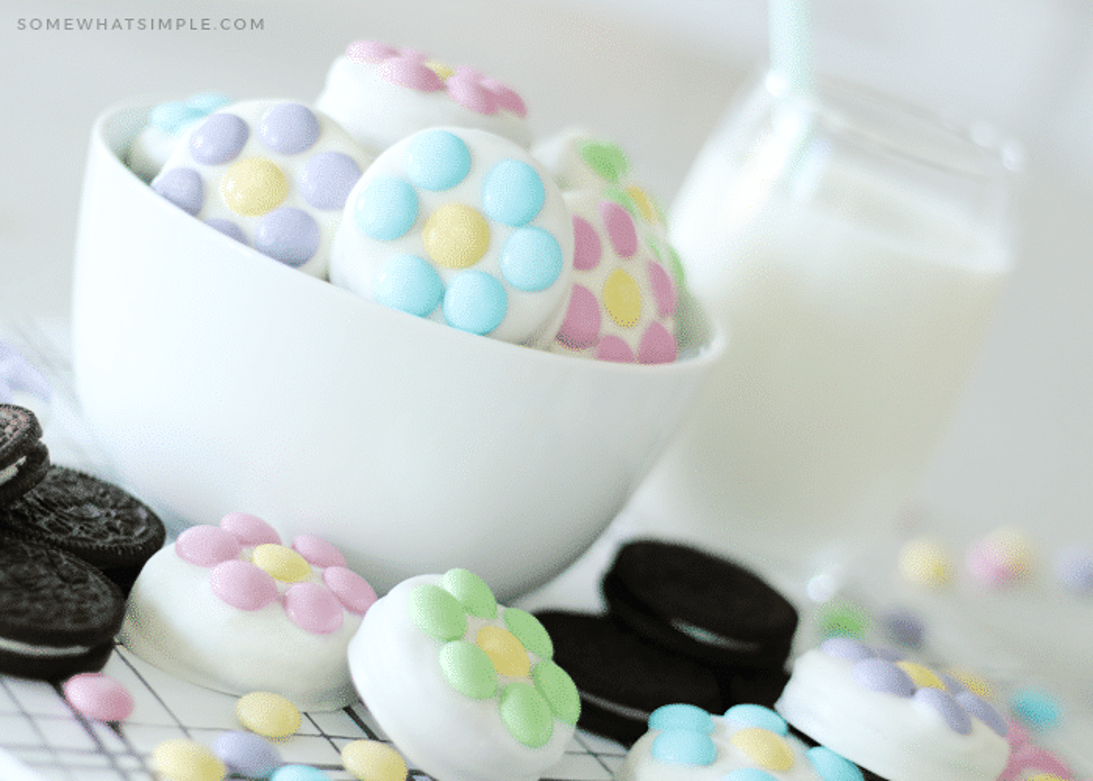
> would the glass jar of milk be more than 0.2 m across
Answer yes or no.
No
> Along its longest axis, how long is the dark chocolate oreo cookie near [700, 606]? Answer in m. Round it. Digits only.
0.05
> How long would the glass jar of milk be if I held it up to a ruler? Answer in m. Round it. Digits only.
0.14
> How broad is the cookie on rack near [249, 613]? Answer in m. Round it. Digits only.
0.04
